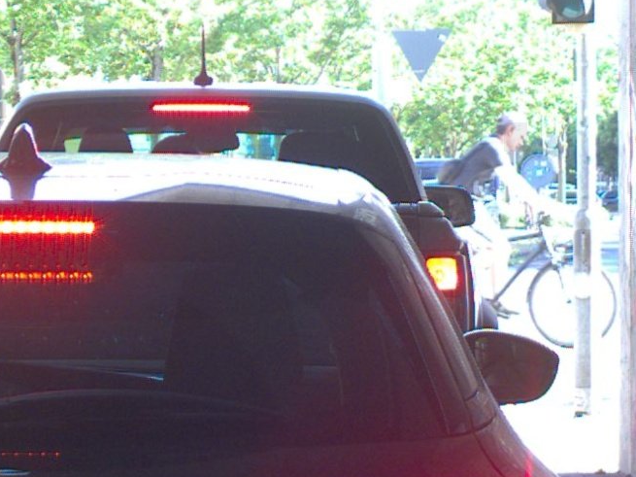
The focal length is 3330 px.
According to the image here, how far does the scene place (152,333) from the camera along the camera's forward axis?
474 centimetres

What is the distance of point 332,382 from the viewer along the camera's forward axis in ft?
15.3

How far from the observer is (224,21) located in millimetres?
78056

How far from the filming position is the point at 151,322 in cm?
472

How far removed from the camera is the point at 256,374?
4.59 m

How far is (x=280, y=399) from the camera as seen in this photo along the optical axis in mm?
4518

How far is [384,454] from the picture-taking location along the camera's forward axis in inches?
177

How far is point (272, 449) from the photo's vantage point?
14.5 ft
